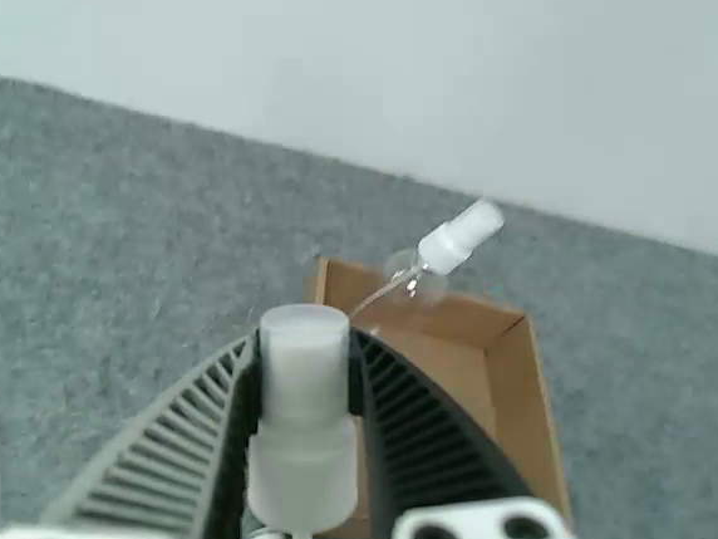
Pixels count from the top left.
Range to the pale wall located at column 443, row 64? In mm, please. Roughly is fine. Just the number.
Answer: 524
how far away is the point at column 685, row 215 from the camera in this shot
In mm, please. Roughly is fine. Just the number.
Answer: 664
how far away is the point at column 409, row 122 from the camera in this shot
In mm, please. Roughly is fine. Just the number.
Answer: 582
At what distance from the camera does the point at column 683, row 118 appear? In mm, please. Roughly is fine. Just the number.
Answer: 567
